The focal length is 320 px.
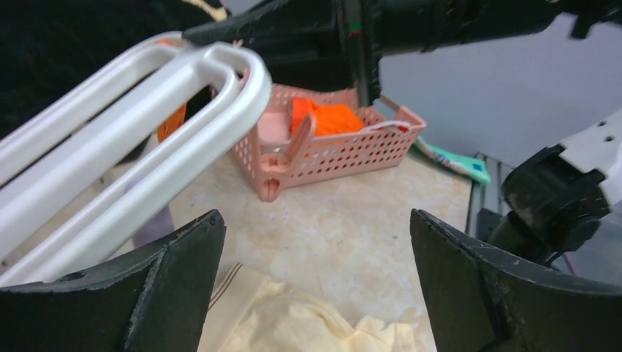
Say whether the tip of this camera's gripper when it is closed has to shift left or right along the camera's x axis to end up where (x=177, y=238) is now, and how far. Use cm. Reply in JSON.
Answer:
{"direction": "left", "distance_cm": 4.6}

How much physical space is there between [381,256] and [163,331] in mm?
309

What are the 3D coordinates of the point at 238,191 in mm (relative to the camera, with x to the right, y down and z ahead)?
(-97, 19, 399)

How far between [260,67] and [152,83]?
63 millimetres

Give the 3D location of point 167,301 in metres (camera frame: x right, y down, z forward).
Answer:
(-0.044, 0.037, 0.092)

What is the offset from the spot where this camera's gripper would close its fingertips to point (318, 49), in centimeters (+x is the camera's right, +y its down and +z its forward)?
(0.1, -8.6, 1.8)

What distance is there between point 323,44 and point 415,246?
4.40 inches

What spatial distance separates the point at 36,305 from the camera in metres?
0.050

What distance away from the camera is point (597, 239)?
1.656 ft

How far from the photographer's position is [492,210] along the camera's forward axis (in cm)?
49.2

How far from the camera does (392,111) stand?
0.552 meters

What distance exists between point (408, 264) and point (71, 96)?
1.144ft

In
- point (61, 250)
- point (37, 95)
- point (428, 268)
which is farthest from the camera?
point (37, 95)

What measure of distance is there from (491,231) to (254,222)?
12.94 inches

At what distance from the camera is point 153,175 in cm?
10.7

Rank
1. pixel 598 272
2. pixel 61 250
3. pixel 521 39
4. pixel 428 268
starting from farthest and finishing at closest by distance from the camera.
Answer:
pixel 521 39
pixel 598 272
pixel 428 268
pixel 61 250

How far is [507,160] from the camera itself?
647 millimetres

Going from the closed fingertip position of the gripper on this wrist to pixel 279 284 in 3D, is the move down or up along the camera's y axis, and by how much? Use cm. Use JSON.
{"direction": "down", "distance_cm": 8.6}

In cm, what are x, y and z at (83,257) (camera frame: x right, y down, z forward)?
(-7.5, 2.6, 10.2)

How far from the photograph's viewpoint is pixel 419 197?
486 millimetres

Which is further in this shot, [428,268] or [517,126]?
[517,126]

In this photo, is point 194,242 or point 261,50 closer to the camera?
point 194,242

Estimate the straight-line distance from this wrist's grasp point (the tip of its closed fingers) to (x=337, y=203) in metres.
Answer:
0.279

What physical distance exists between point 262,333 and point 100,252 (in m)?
0.198

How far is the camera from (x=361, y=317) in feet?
0.993

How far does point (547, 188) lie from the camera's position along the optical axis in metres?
0.315

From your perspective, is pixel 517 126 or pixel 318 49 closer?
pixel 318 49
